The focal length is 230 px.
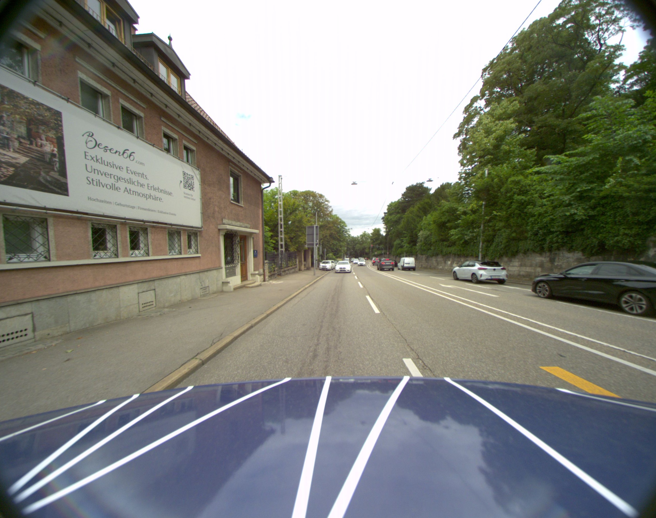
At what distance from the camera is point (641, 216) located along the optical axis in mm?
8842

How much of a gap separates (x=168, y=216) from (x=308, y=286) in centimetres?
831

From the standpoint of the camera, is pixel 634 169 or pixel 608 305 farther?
pixel 634 169

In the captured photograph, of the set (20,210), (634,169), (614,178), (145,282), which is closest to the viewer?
(20,210)

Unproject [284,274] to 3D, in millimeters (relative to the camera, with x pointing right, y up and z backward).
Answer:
(-3874, -1104, -19891)

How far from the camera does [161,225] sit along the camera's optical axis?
6.61m

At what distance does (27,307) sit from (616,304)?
1321cm

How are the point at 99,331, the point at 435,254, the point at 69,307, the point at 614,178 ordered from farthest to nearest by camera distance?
the point at 435,254, the point at 614,178, the point at 99,331, the point at 69,307

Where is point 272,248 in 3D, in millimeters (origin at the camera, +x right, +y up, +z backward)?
(-5657, 1278, -22836)

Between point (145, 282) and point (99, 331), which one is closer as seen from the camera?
point (99, 331)

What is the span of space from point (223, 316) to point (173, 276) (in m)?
2.28

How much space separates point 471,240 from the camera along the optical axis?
21.7 metres

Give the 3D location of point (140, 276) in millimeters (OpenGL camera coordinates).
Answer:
(-4935, -377, -6010)

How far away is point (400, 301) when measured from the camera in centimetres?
857

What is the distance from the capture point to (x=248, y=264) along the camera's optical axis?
12.8 meters

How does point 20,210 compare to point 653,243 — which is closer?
point 20,210

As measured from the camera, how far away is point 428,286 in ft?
41.9

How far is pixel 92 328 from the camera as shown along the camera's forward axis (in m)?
4.79

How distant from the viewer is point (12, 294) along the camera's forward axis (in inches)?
146

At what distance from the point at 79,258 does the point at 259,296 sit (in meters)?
5.77

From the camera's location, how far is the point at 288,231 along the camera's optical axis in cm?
2570

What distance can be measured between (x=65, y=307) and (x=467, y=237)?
25092mm

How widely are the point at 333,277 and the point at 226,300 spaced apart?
13.2m
